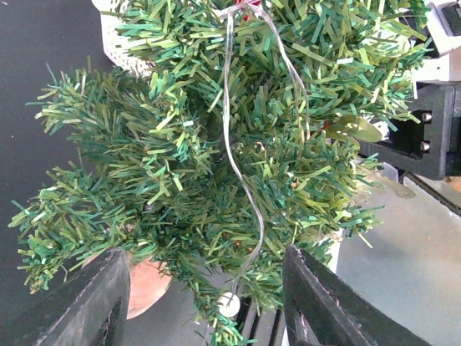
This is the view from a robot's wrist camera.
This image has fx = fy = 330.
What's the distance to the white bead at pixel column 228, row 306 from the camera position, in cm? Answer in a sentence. The white bead at pixel column 228, row 306 sits 21.2 cm from the camera.
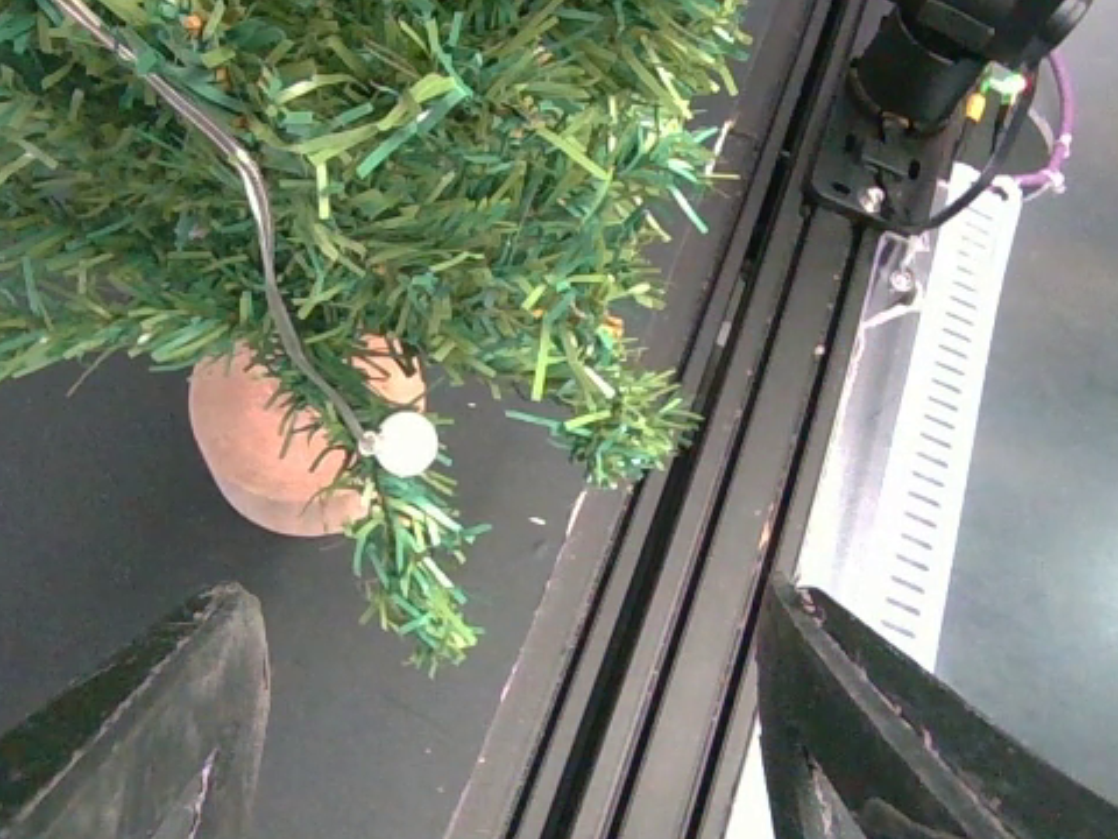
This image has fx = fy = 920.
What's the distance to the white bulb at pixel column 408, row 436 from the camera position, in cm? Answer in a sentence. The white bulb at pixel column 408, row 436 sits 21.9 cm from the camera.
